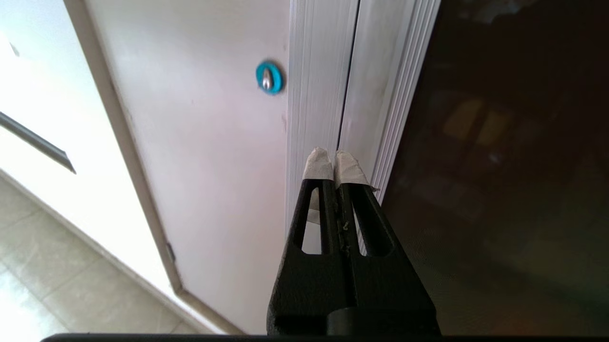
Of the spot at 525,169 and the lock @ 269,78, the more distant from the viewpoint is the lock @ 269,78.
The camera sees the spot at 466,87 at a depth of 26.8 cm.
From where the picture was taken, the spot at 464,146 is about 29.6 cm away.
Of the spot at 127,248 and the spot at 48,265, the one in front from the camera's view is the spot at 127,248.
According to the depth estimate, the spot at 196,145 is 67.2 cm from the camera.
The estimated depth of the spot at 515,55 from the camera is 24.3 cm.
